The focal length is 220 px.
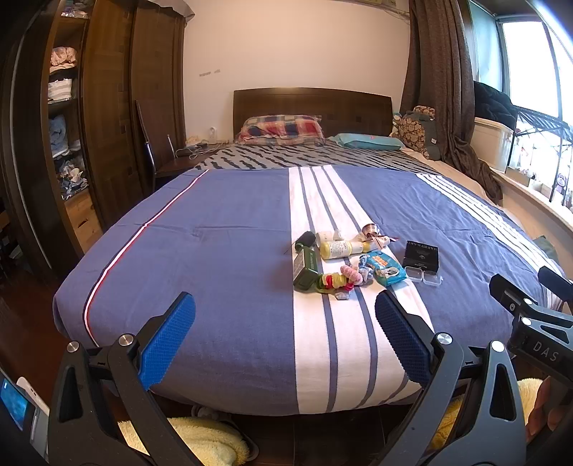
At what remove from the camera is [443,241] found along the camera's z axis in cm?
41.9

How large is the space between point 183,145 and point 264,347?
217.3 cm

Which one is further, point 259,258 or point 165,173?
point 165,173

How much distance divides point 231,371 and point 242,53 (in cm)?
223.9

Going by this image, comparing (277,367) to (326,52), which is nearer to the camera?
(277,367)

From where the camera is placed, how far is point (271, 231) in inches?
19.19

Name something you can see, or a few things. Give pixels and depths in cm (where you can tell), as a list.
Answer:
- yellow bottle [337,249]: 38.5 cm
- wooden wardrobe [107,108]
- green case [305,269]: 31.9 cm
- blue wipes pack [387,269]: 33.3 cm
- black box [422,256]: 35.1 cm
- clear plastic container [426,278]

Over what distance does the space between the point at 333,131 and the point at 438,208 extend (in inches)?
56.62

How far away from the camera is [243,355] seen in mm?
244

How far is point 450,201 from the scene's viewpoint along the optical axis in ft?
2.20

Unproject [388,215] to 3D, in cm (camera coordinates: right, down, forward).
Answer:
(26.6, -4.2, 54.2)

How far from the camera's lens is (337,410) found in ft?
0.87

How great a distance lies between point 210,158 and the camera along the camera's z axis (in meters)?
1.22

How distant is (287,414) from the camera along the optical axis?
0.876ft

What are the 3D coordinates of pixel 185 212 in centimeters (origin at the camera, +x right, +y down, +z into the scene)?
(-28.8, -5.5, 58.0)

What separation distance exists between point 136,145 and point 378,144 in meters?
1.78

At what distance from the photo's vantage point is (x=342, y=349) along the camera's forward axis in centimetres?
24.1
